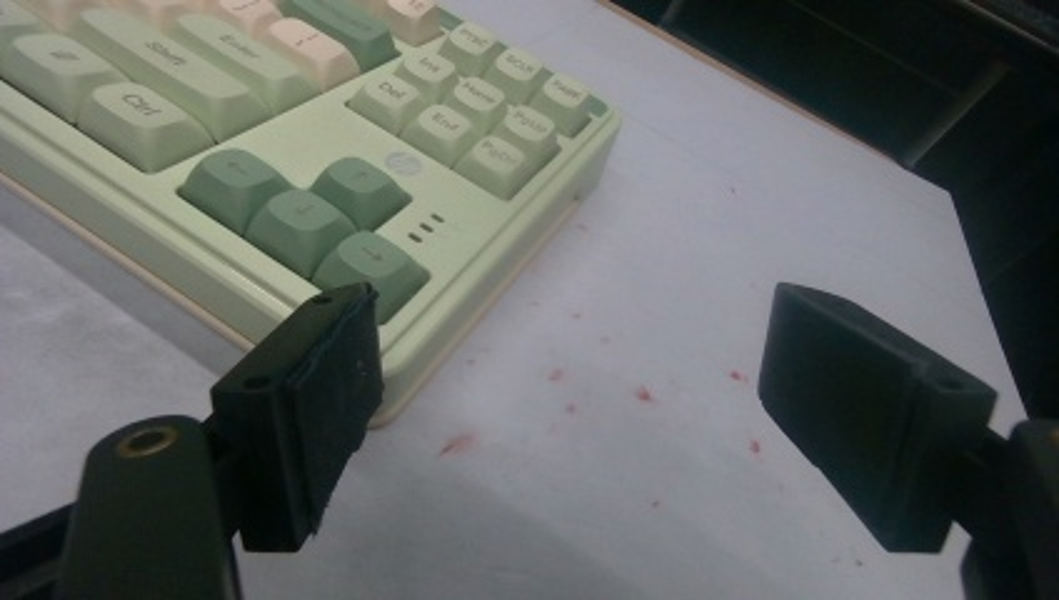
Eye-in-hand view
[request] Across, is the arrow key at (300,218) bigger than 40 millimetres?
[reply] no
